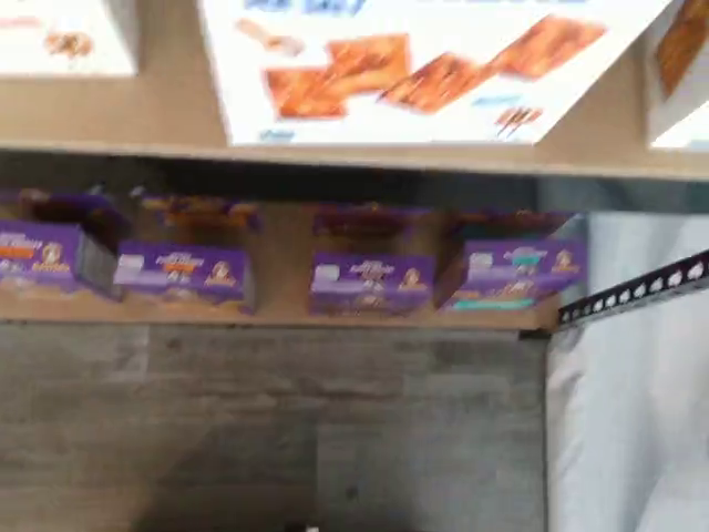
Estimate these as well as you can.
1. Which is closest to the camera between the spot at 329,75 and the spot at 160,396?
The spot at 329,75.
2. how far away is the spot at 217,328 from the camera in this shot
Approx. 100.1 cm.
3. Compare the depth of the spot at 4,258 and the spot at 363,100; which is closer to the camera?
The spot at 363,100.
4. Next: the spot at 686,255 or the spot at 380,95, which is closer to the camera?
The spot at 380,95.
